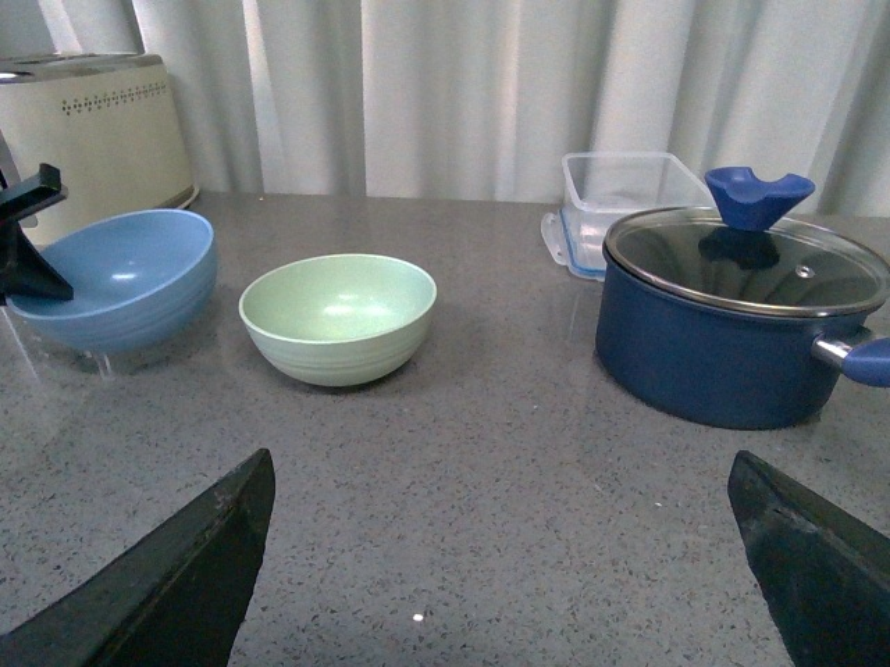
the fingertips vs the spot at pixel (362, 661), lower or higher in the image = higher
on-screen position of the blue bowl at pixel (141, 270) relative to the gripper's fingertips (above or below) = above
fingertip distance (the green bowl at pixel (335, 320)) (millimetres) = 349
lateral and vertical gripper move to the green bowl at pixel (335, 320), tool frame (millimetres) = left by 95, down by 134
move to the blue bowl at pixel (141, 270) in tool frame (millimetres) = left by 257, down by 105, forward by 339
